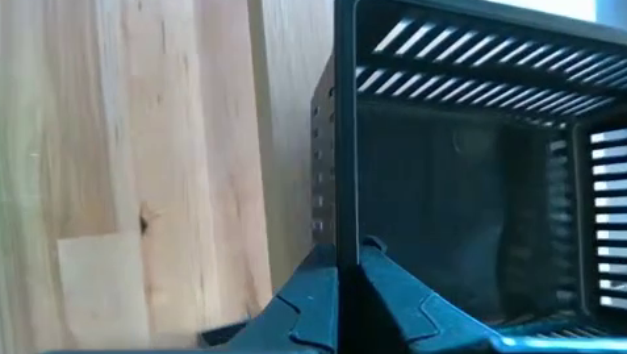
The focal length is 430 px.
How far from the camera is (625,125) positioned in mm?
213

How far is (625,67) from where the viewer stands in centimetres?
16.5

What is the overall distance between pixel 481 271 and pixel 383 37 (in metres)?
0.122

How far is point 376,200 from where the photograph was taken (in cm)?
17.8

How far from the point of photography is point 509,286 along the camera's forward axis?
20.3 cm

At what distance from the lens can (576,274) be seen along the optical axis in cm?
21.8

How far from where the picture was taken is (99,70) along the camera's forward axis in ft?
0.820

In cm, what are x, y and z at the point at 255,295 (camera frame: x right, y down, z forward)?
(-4.1, 8.3, 29.7)

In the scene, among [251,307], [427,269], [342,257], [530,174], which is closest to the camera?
[342,257]

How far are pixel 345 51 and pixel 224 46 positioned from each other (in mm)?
205

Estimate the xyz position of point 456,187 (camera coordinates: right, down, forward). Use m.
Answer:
(0.065, 0.005, 0.196)

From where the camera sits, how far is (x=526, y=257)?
20.8 centimetres

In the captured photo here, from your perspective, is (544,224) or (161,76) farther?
(161,76)

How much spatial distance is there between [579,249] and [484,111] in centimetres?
9.0

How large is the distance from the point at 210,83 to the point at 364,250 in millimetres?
216

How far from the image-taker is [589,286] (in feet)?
0.715

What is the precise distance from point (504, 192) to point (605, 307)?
0.080 metres

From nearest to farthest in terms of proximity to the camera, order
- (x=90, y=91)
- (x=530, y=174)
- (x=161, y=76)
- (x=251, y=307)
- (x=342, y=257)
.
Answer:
1. (x=342, y=257)
2. (x=530, y=174)
3. (x=90, y=91)
4. (x=161, y=76)
5. (x=251, y=307)

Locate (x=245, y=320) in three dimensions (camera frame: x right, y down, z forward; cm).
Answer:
(-4.8, 10.0, 29.3)

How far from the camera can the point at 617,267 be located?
214 mm

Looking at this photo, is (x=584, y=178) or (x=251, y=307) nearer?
(x=584, y=178)

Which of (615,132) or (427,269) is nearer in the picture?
(427,269)

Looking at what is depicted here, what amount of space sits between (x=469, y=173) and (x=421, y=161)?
0.027 metres
